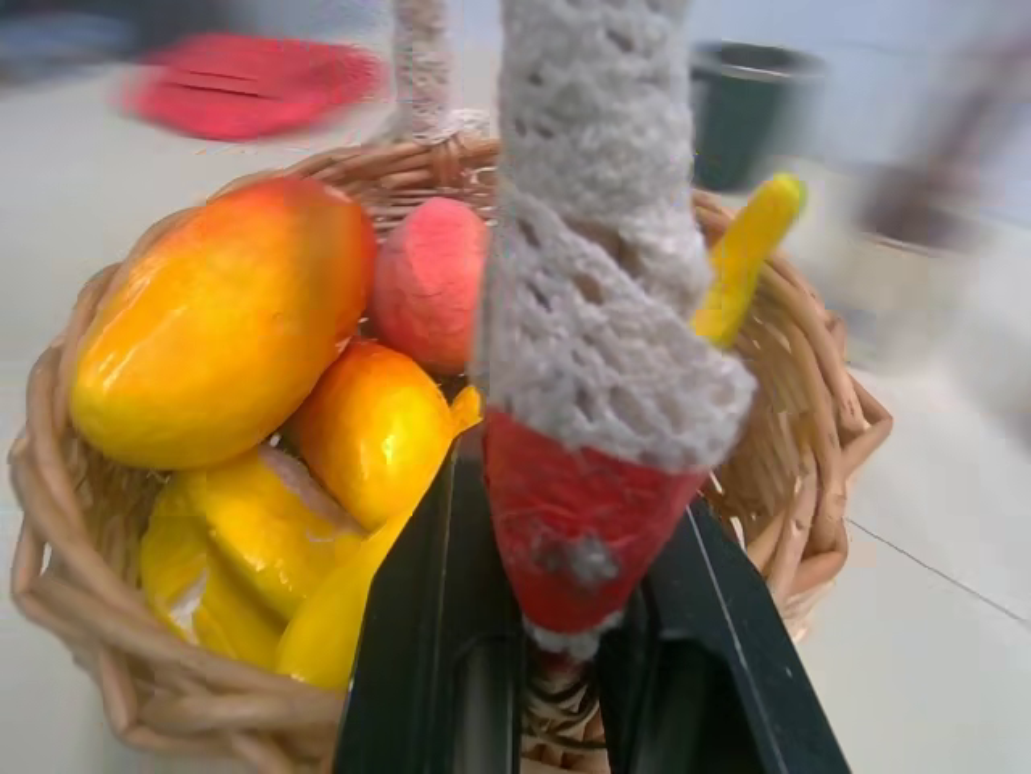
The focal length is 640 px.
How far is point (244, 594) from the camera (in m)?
0.160
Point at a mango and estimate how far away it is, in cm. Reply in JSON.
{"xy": [218, 339], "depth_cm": 14.9}
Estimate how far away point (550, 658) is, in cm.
6.6
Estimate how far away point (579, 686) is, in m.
0.070
